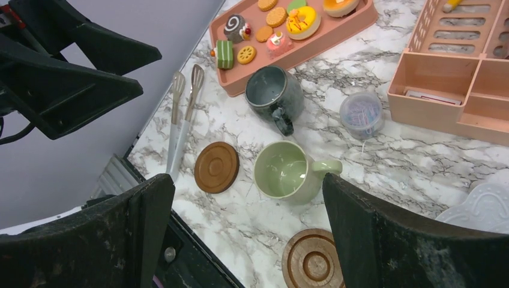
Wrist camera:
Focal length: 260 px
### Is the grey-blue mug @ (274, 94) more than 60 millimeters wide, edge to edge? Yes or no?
Yes

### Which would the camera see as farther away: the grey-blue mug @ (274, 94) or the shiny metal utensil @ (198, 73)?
The shiny metal utensil is further away.

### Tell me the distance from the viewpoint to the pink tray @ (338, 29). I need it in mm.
It's about 474 millimeters away.

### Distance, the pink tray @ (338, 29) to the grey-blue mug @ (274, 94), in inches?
I get 6.7 inches.

